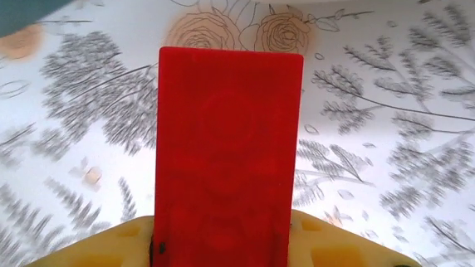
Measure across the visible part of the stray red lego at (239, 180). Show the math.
Physical span ≈ 2.8 cm
Endpoints: (156, 176), (292, 184)
Span in pixels = √((292 − 156)² + (184 − 176)²) = 136 px
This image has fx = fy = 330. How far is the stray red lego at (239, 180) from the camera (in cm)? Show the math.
Depth = focal length × physical span ÷ span in pixels = 330 × 2.8 ÷ 136 = 6.8 cm
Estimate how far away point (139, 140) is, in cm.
17.4
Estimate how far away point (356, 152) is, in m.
0.161
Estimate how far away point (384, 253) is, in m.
0.065
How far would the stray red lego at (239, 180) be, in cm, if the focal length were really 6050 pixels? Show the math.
Depth = focal length × physical span ÷ span in pixels = 6050 × 2.8 ÷ 136 = 124.6 cm
